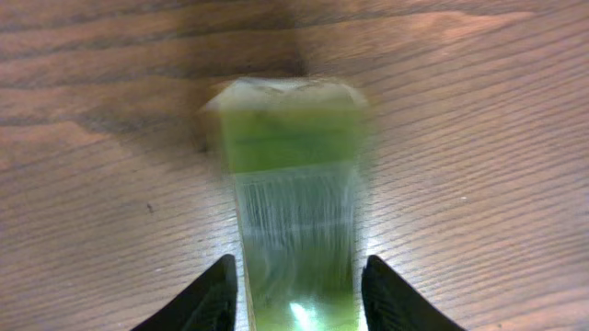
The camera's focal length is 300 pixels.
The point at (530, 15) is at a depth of 14 cm.
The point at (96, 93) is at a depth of 13 cm.
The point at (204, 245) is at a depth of 14 cm.
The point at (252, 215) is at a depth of 8 cm.
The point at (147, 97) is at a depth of 13 cm.
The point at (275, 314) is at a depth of 9 cm.
